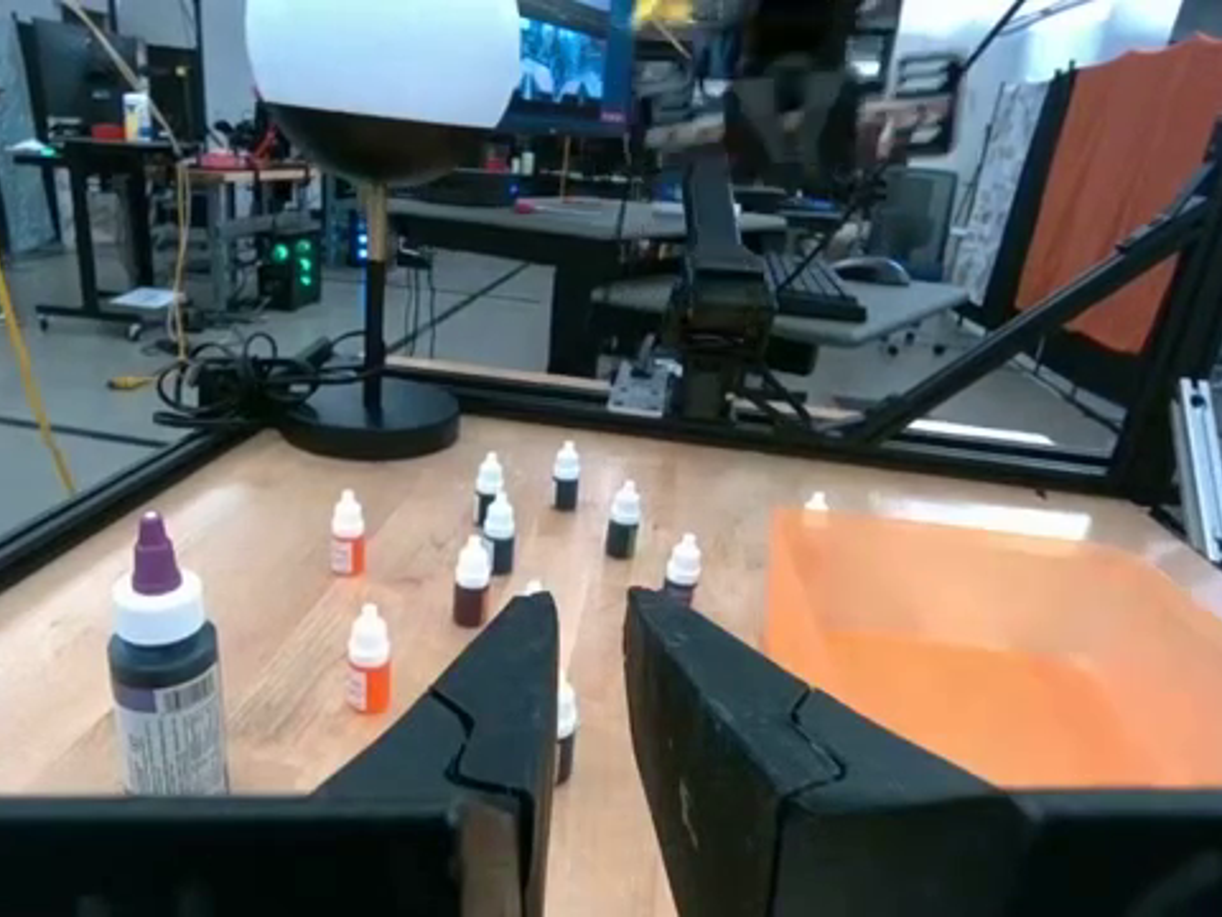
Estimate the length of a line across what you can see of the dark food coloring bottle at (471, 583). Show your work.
True span ≈ 4.7 cm
Endpoints: (468, 625), (476, 539)
Span in pixels = sqrt((476 - 468)^2 + (625 - 539)^2) = 86 px
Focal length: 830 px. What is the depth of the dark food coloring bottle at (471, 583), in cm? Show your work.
Depth = focal length * true span / span in pixels = 830 * 4.7 / 86 = 45.4 cm
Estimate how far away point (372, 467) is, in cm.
64.1
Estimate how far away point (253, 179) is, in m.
4.26
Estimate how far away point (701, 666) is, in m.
0.08
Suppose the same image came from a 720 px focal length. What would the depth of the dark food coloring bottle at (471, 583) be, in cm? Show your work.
Depth = focal length * true span / span in pixels = 720 * 4.7 / 86 = 39.3 cm
